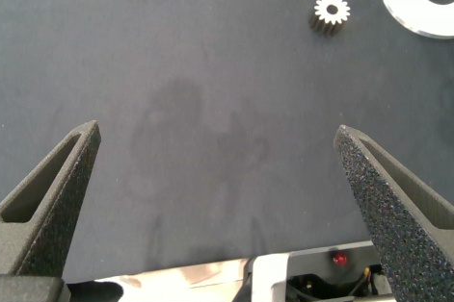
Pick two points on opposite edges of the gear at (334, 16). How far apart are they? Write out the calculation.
True size ~ 4.1 cm
Edge pixels: (314, 8), (346, 21)
Size in the image = sqrt((346 - 314)**2 + (21 - 8)**2) = 35 px
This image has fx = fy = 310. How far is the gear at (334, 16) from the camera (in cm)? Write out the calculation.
Distance from the camera = focal length * true size / size in the image = 310 * 4.1 / 35 = 36.3 cm
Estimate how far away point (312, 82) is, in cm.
38.7
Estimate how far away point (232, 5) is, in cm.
42.1
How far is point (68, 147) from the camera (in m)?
0.105
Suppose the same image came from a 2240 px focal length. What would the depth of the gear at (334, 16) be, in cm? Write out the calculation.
Distance from the camera = focal length * true size / size in the image = 2240 * 4.1 / 35 = 262.4 cm
